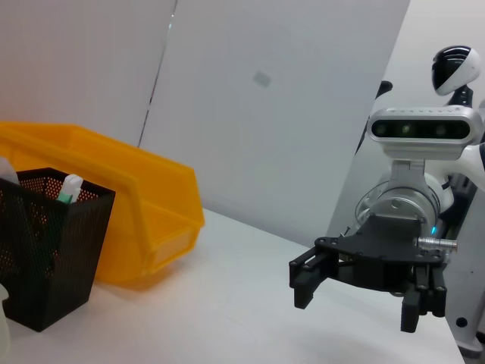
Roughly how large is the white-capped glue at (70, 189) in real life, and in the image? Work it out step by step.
Actual size ≈ 2.3 cm
Endpoints: (65, 203), (76, 175)
Size in the image = √((76 - 65)² + (203 - 175)²) = 30 px
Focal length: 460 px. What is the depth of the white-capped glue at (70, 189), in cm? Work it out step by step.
Depth = focal length × actual size / size in the image = 460 × 2.3 / 30 = 35.3 cm
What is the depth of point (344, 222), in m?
2.635
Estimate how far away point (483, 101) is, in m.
2.118
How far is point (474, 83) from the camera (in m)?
2.320
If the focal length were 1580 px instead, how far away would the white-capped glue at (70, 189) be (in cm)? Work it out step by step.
Depth = focal length × actual size / size in the image = 1580 × 2.3 / 30 = 121.1 cm
